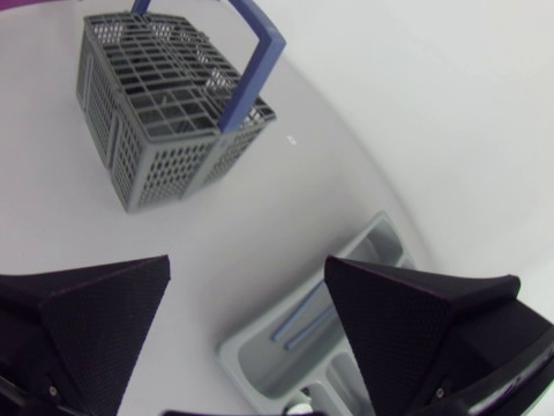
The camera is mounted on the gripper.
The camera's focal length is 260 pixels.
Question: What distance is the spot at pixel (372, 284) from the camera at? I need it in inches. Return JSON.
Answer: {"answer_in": 2.9}

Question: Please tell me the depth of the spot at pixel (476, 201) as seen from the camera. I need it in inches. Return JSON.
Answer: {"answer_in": 20.8}

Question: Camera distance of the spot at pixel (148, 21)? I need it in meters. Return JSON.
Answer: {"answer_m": 0.227}

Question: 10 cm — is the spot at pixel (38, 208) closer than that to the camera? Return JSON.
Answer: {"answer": false}

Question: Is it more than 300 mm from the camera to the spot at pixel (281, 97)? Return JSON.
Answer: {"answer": true}

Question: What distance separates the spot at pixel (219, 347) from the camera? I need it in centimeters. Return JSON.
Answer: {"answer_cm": 20.6}

